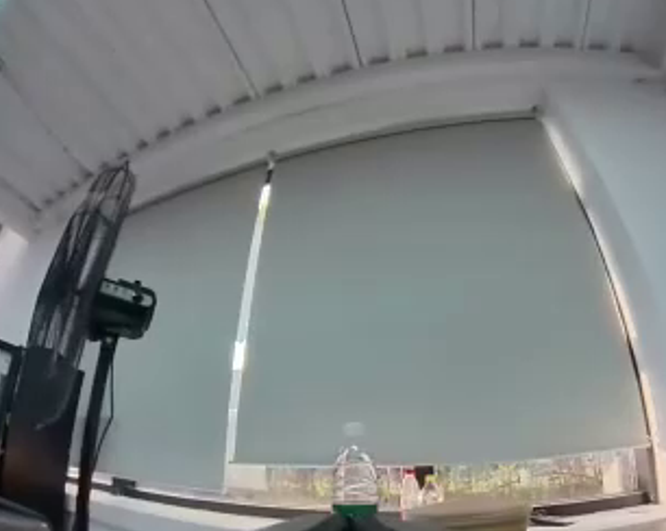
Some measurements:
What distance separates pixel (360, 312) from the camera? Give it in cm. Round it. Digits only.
158
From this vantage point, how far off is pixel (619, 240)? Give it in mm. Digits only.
1257
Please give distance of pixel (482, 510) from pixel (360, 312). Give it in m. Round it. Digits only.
1.19
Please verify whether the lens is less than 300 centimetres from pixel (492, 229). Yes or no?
yes
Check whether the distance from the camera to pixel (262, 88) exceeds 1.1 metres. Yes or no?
yes
